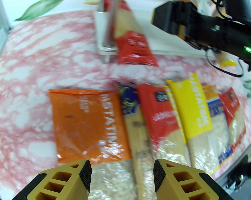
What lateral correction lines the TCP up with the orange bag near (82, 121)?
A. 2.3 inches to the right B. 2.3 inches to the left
B
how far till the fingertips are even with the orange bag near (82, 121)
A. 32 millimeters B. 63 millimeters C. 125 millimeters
C
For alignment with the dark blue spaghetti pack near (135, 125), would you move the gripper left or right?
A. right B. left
A
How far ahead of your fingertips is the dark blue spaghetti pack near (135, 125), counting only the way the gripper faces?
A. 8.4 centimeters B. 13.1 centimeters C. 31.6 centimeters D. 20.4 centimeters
B
